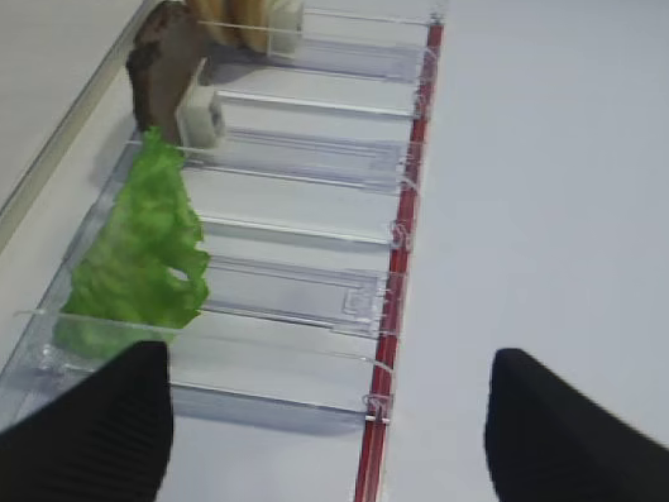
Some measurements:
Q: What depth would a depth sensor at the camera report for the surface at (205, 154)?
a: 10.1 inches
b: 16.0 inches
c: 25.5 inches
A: b
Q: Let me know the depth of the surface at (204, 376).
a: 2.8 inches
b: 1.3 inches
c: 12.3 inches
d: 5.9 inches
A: c
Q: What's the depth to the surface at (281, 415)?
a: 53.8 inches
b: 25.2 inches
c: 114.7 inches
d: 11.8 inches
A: d
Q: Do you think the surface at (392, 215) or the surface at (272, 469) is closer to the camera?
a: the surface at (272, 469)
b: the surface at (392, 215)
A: a
